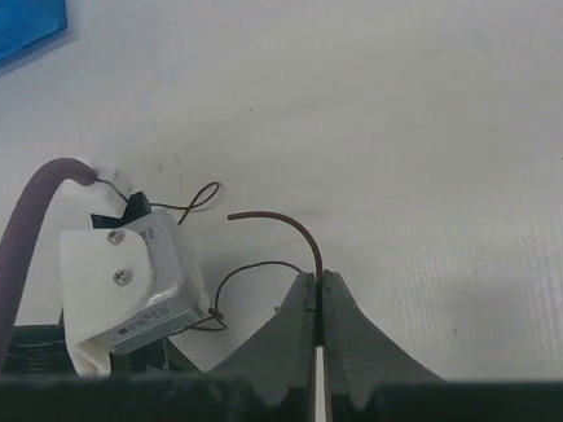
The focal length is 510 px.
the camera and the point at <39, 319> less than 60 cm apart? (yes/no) yes
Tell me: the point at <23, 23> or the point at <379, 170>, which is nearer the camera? point at <379, 170>
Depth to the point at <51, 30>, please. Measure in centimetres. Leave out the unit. 44.8
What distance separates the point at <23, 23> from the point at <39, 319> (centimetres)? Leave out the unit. 24.3
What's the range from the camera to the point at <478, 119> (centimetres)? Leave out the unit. 31.8
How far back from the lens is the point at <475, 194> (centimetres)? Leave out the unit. 31.0
